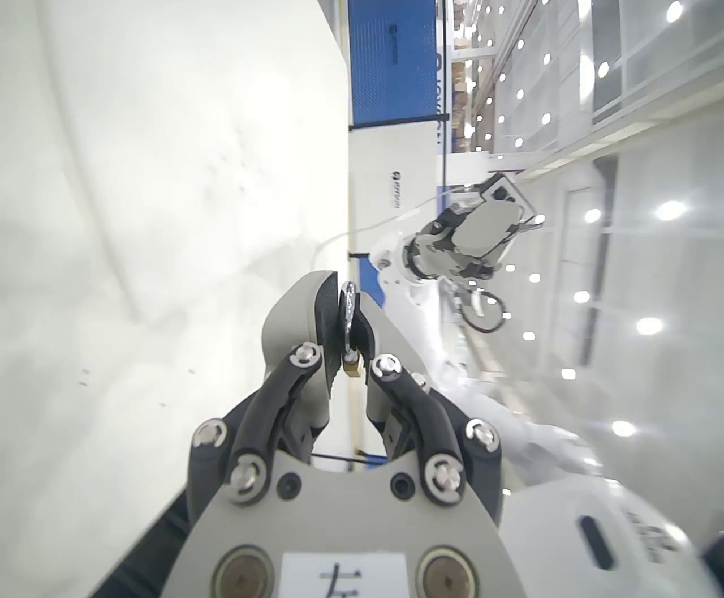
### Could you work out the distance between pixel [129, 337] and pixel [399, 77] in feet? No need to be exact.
Measured point to point, pixel [129, 337] and pixel [399, 77] are 11 feet apart.

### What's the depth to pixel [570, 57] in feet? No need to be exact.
Judging by eye, pixel [570, 57] is 13 feet from the camera.

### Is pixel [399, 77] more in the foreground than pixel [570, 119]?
yes

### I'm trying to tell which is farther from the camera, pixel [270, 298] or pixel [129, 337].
Checking pixel [270, 298] against pixel [129, 337], the farther from the camera turns out to be pixel [270, 298].

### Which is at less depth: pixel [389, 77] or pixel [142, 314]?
When pixel [389, 77] and pixel [142, 314] are compared by distance to the camera, the closer is pixel [142, 314].

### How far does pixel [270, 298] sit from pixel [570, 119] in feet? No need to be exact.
The distance separating pixel [570, 119] and pixel [270, 298] is roughly 20 feet.

